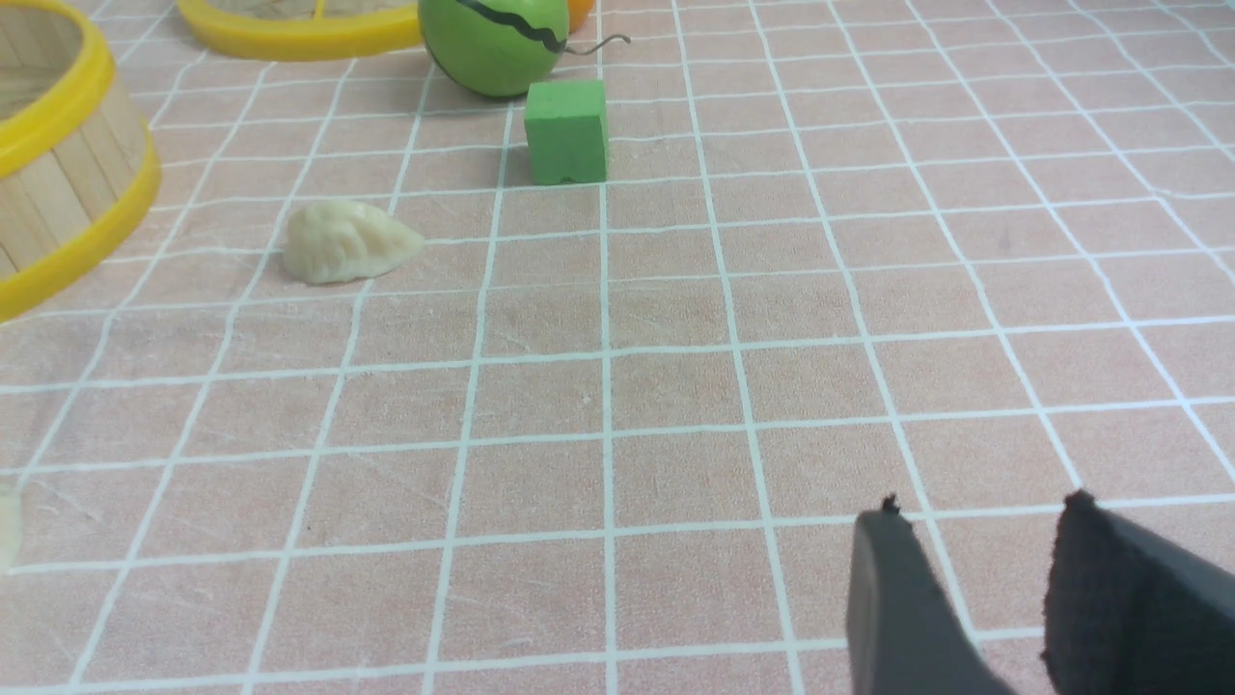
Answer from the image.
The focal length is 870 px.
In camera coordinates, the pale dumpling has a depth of 14.1 inches.
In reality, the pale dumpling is 1.3 inches wide.
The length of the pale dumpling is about 2.2 inches.
